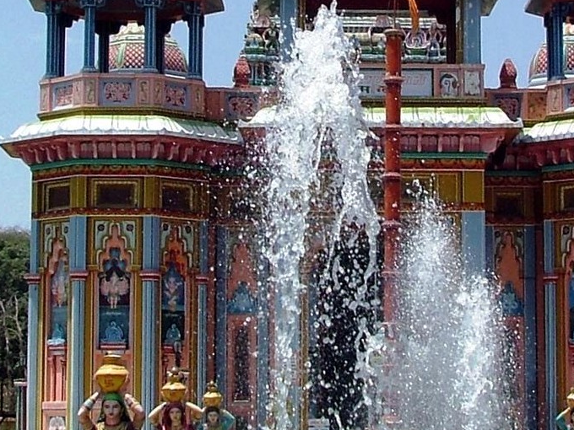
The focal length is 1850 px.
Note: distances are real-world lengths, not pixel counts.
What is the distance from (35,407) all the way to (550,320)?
320 inches

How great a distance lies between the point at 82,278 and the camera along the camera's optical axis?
91.9 feet

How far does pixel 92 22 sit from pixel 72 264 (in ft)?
12.5

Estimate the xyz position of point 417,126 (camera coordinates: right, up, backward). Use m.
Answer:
(1.98, 1.34, -28.00)

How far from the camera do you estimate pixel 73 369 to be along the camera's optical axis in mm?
27857

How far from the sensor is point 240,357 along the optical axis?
95.7ft

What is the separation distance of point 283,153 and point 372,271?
7.55ft

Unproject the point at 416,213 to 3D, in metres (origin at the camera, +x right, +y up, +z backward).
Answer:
(1.99, 0.02, -28.33)

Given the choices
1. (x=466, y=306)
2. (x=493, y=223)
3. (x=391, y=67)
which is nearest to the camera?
(x=391, y=67)

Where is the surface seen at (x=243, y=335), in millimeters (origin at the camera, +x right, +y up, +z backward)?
(-678, -1883, -29178)

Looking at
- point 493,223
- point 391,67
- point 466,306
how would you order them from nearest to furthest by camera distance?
1. point 391,67
2. point 466,306
3. point 493,223

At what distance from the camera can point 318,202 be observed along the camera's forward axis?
94.9 feet

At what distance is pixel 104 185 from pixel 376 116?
4277 millimetres

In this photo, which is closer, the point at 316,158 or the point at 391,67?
the point at 391,67

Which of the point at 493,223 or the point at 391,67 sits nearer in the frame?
the point at 391,67

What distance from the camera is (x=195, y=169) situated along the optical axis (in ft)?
94.1

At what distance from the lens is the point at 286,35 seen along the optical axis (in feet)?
95.7

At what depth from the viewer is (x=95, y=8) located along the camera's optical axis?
28990mm

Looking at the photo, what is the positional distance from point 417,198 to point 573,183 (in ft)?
8.75

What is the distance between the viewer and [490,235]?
29.8 metres

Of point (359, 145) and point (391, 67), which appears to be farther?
point (359, 145)

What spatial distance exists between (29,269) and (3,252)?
111 feet

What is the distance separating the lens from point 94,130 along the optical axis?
91.5ft
